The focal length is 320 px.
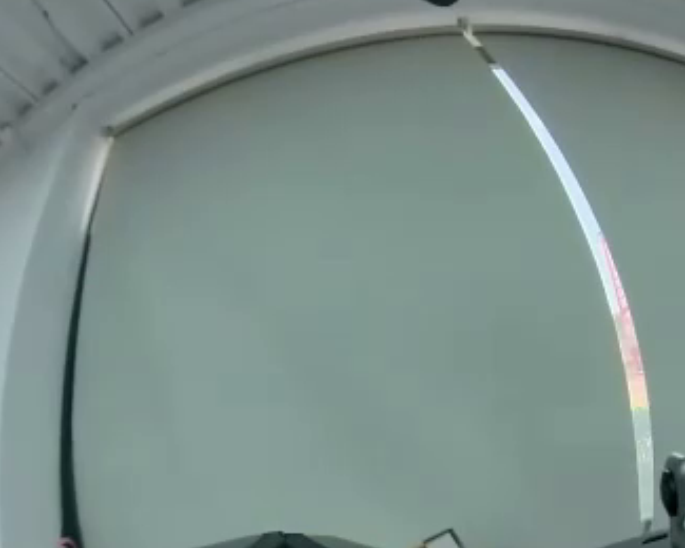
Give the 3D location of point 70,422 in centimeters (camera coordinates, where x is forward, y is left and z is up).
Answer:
(81.4, 99.2, -48.4)

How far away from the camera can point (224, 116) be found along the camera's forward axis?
1.299m

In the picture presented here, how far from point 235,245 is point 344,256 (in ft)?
1.132

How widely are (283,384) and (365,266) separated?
1.226 feet

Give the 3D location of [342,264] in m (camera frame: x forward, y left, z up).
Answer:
(0.878, 0.000, 0.026)

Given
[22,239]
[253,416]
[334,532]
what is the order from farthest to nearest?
[22,239] → [253,416] → [334,532]

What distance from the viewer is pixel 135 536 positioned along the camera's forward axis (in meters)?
0.597

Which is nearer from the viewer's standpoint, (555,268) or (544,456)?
(544,456)

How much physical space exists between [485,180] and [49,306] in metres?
1.533

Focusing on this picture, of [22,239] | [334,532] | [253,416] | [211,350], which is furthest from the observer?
[22,239]

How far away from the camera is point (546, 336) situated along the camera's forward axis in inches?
27.88

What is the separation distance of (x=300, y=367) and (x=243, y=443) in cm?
24.7

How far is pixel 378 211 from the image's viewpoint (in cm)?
94.1

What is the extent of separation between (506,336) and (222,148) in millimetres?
1139

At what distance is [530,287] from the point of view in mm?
775

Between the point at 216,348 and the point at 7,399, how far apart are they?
75.2 cm

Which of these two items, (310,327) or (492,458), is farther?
(310,327)

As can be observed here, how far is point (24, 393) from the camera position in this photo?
0.696 m

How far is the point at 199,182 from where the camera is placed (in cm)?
114.2

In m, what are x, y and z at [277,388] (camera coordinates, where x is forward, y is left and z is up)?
(0.744, 0.159, -0.281)

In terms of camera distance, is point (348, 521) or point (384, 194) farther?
point (384, 194)

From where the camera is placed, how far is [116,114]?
1419mm

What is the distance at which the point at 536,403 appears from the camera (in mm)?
629
